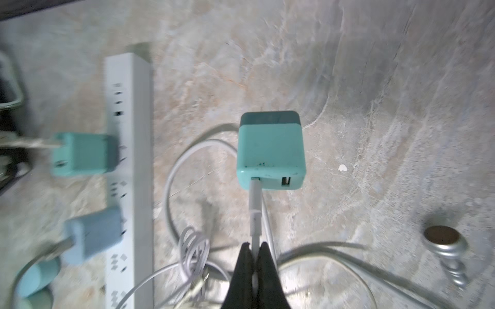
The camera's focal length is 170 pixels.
(1) Relative to where the teal charger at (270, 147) is, is the white power strip farther from the lens or closer to it?
[1] farther
[2] closer
Solution: 1
(2) Given a maximum jaw aperture of 1.6 centimeters, is the teal charger too wide to be grasped between the jaws?
[1] Yes
[2] No
Solution: 1
(3) Where is the white power strip vertically in the frame compared to the teal charger, up or down?
[1] up
[2] down
Solution: 1
(4) Moving the teal charger toward the white power strip: is that a move to the left or to the right in this view?
[1] left
[2] right
Solution: 1
